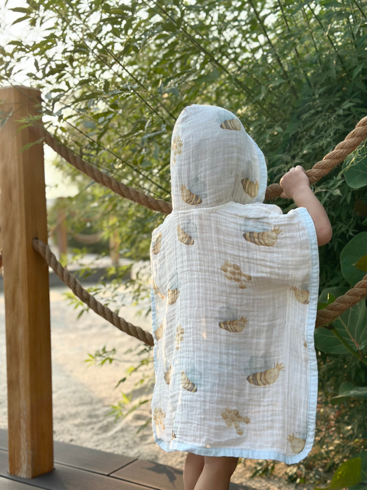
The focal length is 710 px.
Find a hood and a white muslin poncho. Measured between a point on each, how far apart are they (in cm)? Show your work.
Hood: at (214, 160), depth ≈ 147.9 cm
White muslin poncho: at (231, 303), depth ≈ 147.4 cm
Gap in the image plane ≈ 29.8 cm
Depth gap = 147.9 − 147.4 = 0.5 cm
Straight-line distance = √(gap in the image plane² + depth gap²) = √(29.8² + 0.5²) = 29.8 cm
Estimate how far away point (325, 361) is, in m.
2.14
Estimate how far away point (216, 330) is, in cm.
147.4
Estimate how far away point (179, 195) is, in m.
1.54
